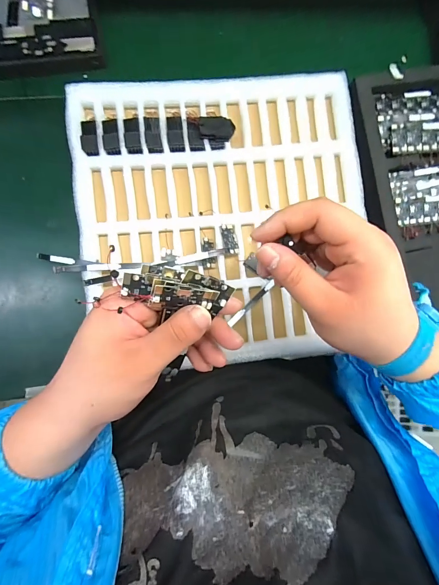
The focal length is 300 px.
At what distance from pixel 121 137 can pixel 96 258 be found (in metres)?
0.146

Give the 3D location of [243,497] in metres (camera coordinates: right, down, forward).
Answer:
(0.018, 0.148, 0.216)

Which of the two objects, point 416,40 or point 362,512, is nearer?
point 362,512

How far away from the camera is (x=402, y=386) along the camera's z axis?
23.2 cm

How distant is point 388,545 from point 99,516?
6.86 inches

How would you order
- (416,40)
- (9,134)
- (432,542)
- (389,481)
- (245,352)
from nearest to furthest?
(432,542)
(389,481)
(245,352)
(9,134)
(416,40)

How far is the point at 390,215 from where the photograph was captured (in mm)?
408

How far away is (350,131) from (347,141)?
0.038 feet

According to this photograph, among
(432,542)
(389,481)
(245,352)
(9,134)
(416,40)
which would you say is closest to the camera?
(432,542)

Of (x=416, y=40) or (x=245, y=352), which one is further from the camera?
(x=416, y=40)

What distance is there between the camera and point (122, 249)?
1.182ft

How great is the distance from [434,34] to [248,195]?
39.3 centimetres

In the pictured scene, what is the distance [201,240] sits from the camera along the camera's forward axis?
1.174 ft

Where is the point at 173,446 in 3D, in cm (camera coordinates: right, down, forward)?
(-4.0, 13.4, 25.8)

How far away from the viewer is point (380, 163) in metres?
0.405

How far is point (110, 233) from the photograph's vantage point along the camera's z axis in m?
0.351

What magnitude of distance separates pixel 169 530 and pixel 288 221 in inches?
8.00

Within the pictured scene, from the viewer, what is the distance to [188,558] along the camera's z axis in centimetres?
17.3

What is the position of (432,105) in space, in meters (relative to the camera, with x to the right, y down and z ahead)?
(0.301, -0.265, 0.421)

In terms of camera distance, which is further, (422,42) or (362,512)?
(422,42)

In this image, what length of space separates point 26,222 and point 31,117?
14.1 centimetres

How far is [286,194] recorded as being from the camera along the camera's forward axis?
14.93 inches

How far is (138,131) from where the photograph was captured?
1.161ft
